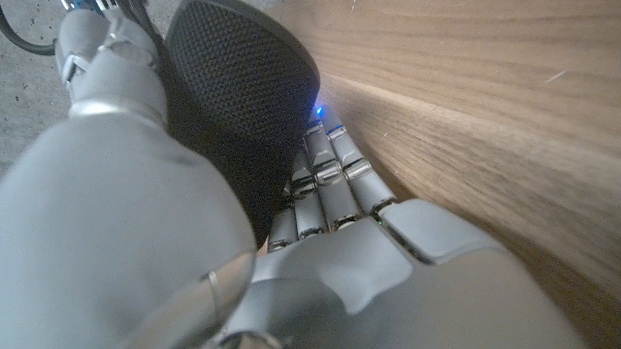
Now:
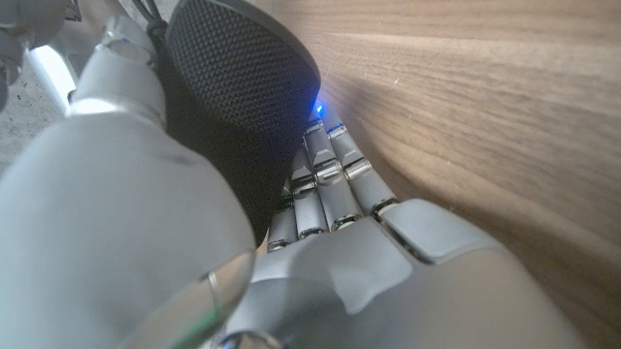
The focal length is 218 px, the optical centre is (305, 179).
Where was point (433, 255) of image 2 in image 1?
on the gripper
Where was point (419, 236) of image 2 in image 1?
on the gripper
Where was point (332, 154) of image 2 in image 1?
on the gripper
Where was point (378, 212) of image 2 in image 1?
on the gripper
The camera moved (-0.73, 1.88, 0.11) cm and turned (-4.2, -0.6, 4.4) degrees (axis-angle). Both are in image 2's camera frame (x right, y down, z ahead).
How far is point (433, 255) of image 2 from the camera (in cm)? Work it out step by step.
In image 1: it moves with the camera, so can't triangulate
Depth: about 5.9 cm
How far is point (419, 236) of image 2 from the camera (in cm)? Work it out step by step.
In image 1: it moves with the camera, so can't triangulate
Depth: about 6.5 cm
